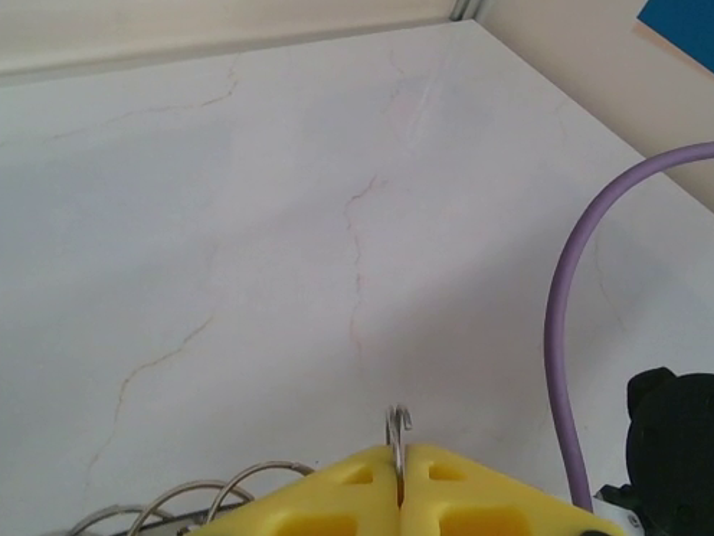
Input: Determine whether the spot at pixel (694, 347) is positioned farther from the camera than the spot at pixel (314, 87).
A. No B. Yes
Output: A
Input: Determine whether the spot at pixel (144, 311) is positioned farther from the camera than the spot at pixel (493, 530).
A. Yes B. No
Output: A
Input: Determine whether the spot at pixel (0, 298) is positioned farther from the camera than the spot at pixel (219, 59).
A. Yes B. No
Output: B
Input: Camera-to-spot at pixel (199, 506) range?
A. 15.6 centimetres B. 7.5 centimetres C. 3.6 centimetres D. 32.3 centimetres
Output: D
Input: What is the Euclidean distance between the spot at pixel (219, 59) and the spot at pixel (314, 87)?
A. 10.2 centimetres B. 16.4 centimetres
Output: A
